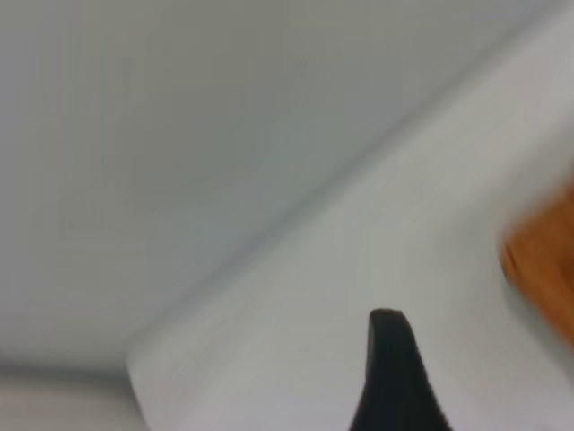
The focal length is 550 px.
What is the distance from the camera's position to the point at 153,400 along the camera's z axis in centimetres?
73.1

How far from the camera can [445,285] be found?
0.61 meters

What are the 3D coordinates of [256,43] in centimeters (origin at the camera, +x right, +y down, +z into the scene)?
(-3.4, -16.4, 50.5)

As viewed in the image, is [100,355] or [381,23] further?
[100,355]

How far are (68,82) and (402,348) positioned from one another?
0.42 meters

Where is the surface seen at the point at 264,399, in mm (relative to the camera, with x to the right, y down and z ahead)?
(-35, 211, 658)

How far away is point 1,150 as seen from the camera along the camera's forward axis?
1.544 feet

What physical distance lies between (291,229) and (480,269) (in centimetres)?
24.9

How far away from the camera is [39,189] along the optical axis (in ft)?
1.70

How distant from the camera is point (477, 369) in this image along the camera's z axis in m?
0.56

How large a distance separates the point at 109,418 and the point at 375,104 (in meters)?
0.55

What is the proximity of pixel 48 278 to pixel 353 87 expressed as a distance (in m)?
0.40

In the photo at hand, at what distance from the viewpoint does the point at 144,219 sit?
0.61 metres

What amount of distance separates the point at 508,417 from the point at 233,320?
1.135ft

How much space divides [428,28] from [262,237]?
32.9 cm

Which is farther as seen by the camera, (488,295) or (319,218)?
(319,218)

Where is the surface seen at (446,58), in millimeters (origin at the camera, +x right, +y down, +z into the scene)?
(178, -190, 645)

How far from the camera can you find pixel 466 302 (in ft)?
1.95

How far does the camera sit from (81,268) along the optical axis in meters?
0.63

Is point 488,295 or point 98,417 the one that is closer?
point 488,295

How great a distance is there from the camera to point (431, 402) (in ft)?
0.29
